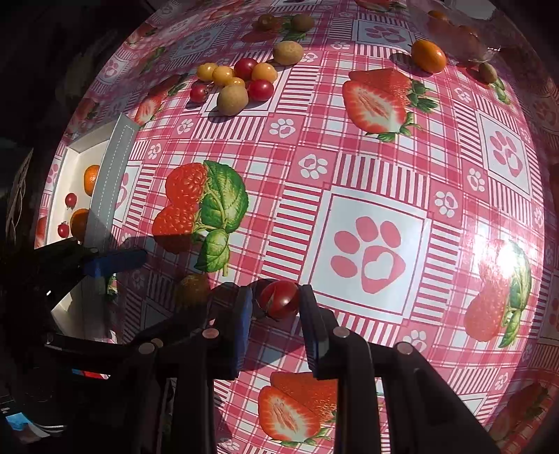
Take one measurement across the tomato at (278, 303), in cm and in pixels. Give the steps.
Actual span ~ 2.2 cm
Edges: (277, 281), (279, 319)
Span in the image = sqrt((279 - 277)**2 + (319 - 281)**2) = 38 px
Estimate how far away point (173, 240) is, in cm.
16.1
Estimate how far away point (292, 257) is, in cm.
13.5
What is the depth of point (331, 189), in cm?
13.3
